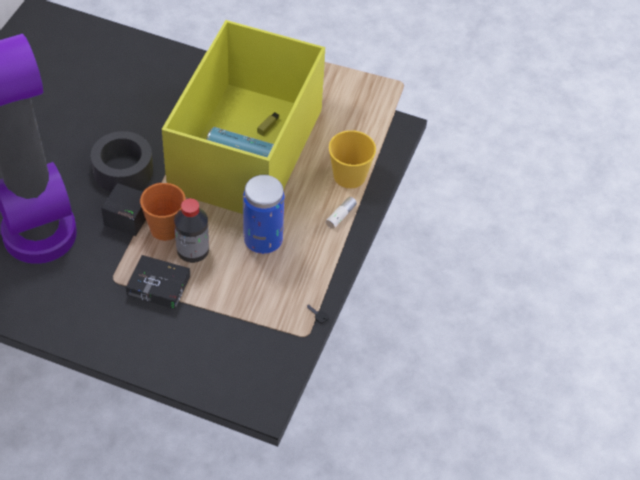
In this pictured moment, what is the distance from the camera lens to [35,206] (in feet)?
6.842

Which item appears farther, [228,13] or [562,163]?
[228,13]

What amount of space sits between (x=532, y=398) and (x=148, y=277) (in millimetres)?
1097

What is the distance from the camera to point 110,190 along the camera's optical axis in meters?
2.278

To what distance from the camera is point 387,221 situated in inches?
123.34

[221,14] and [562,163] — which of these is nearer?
[562,163]

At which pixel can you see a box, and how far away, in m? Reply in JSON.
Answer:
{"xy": [124, 210], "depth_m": 2.188}

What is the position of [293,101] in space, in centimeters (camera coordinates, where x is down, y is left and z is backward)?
(-27.3, 5.2, -242.7)

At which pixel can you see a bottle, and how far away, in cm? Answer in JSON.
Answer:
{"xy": [191, 232], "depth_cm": 211.8}

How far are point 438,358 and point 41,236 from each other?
3.604 feet

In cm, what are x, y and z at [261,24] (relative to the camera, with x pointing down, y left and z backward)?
(-62.1, 16.9, -355.1)

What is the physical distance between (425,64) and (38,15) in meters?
1.278

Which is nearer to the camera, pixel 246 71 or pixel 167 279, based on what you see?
pixel 167 279

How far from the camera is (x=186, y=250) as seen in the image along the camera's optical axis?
216.1 cm

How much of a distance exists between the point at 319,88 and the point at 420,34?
1.279 metres

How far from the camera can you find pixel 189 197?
2.276 m

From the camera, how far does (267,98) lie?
2435 millimetres

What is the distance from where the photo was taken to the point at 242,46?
7.732 feet

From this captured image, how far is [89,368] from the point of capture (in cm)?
205.2
